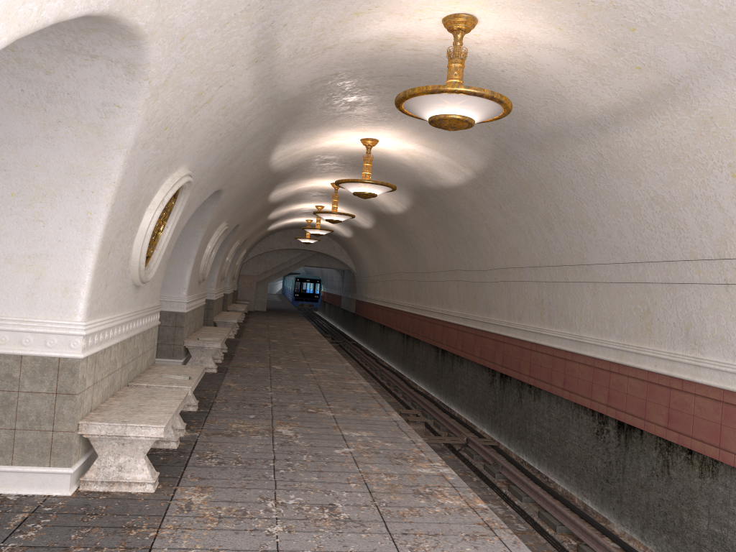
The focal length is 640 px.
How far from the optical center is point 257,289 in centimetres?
3137

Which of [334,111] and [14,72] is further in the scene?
[334,111]

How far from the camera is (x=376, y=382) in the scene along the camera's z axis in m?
18.6

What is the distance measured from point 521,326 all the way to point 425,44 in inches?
233

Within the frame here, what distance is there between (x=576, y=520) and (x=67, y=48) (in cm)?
681

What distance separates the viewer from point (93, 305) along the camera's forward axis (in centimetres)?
474

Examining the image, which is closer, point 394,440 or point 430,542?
point 430,542

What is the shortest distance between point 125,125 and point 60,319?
1493 mm

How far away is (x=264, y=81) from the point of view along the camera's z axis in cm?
580

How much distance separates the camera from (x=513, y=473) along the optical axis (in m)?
9.04

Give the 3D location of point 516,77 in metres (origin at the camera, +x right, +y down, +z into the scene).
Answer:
(1.51, -2.01, 6.49)

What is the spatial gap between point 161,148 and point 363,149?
6.37 m

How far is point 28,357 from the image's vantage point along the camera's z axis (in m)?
4.49

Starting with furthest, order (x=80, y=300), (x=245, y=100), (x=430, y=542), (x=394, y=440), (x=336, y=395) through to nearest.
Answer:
1. (x=336, y=395)
2. (x=394, y=440)
3. (x=245, y=100)
4. (x=80, y=300)
5. (x=430, y=542)

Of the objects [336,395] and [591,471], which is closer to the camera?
[591,471]

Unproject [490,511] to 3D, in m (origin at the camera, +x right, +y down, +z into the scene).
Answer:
(0.95, 1.82, 4.92)

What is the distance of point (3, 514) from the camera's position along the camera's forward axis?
408cm

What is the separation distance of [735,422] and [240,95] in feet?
17.7

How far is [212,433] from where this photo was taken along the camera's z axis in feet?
21.7

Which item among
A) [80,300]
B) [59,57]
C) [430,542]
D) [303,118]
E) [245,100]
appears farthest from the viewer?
[303,118]

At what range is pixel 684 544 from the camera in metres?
6.50

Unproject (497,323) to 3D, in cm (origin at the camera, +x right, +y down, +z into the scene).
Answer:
(240, 88, 1186)

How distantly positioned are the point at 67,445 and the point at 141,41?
287 cm
